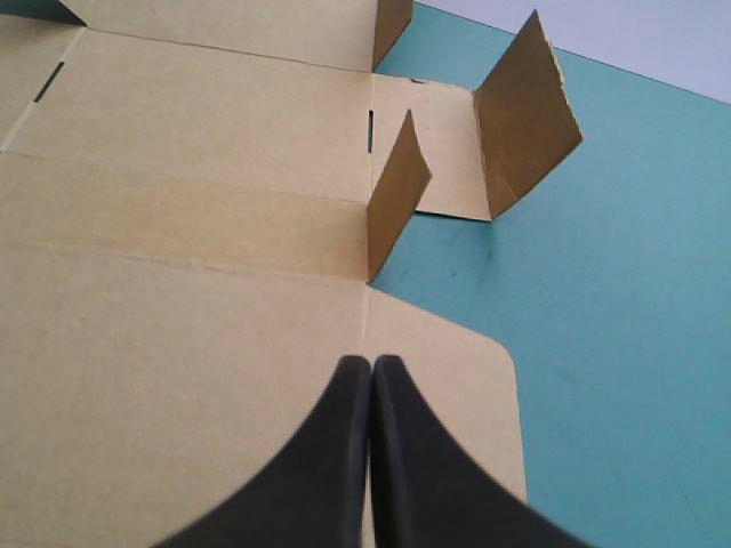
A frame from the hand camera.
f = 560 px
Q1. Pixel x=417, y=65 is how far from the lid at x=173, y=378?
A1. about 39.2 centimeters

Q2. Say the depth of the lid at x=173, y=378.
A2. about 33.0 centimeters

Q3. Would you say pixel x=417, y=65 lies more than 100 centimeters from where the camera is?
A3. nope

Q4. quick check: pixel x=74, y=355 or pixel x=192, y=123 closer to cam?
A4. pixel x=74, y=355

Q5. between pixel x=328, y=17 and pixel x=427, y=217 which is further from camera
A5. pixel x=328, y=17

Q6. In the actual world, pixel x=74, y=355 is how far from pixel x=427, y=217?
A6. about 26.1 centimeters

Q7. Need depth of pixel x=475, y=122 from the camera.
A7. about 52.6 centimeters

